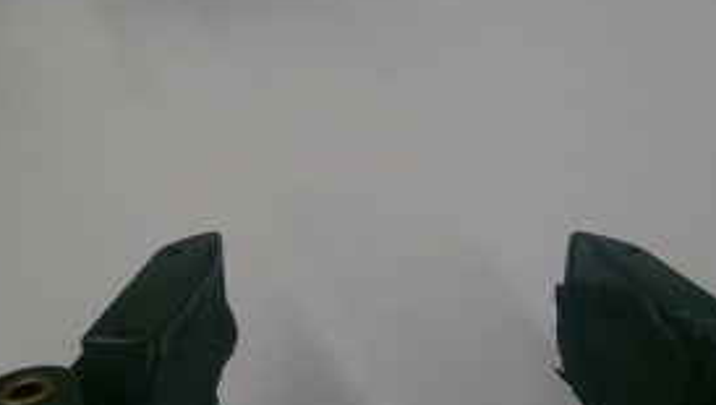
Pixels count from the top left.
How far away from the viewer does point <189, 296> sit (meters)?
0.078 m
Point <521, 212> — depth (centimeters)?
19.3 cm
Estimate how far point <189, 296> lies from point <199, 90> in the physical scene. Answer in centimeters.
16.5 cm
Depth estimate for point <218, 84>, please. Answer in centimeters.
23.0 cm
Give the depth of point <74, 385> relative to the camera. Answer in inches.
2.5 in
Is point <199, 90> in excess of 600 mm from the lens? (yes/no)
No
